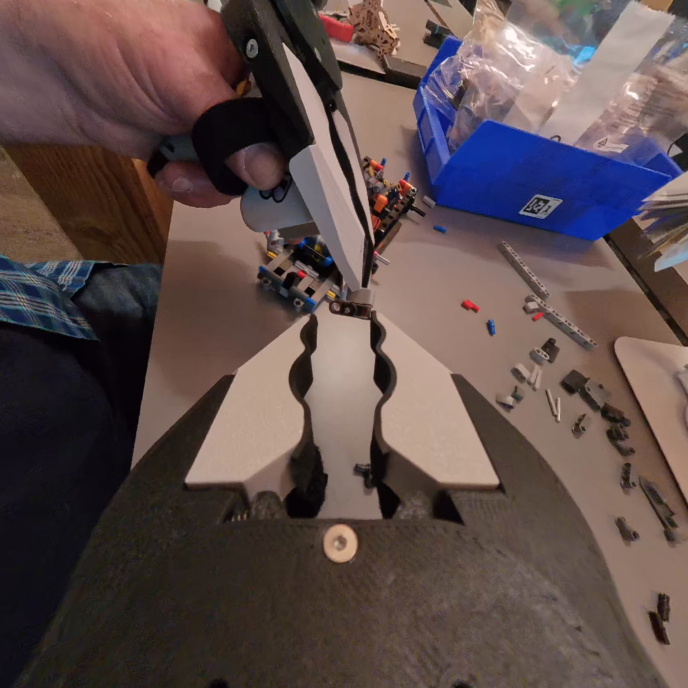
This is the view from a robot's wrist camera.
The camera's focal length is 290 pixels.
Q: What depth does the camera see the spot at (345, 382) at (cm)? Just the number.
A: 23.0
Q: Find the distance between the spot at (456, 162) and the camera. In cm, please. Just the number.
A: 31.9
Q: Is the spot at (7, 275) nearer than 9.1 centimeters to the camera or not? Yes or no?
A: No
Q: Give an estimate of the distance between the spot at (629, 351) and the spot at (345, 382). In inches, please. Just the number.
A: 13.1
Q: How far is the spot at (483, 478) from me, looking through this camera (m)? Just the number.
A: 0.064
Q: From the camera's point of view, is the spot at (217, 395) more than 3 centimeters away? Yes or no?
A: Yes
